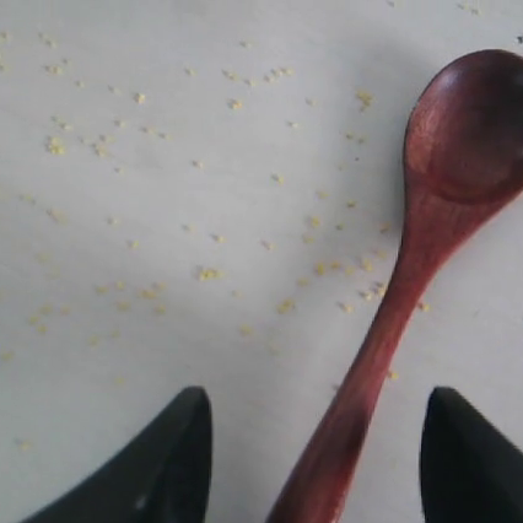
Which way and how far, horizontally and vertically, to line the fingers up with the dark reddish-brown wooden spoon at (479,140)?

right: 0.046 metres, up: 0.046 metres

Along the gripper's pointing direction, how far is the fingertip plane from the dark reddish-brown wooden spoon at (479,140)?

around 0.075 metres

